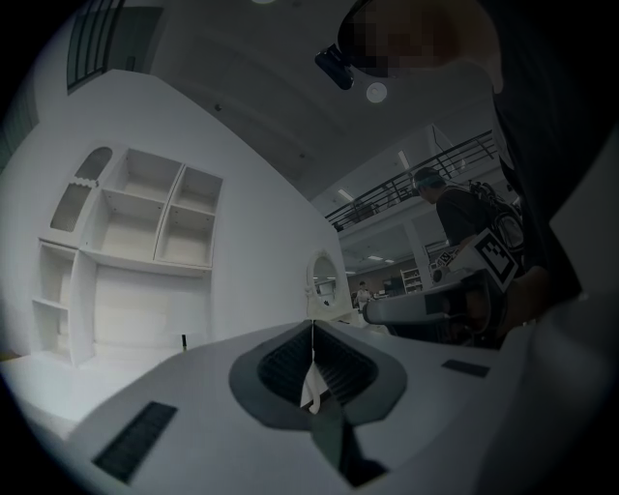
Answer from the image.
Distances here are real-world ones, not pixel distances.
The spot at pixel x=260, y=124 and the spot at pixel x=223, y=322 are 5.45 metres apart.
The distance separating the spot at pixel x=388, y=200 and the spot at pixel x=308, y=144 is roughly 3.39 metres.
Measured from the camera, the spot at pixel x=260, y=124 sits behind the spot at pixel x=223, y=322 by 2.97 metres.
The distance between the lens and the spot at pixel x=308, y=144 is 4.62 metres.
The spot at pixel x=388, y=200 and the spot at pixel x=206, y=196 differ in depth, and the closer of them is the spot at pixel x=206, y=196.
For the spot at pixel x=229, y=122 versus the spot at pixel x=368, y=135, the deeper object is the spot at pixel x=368, y=135.
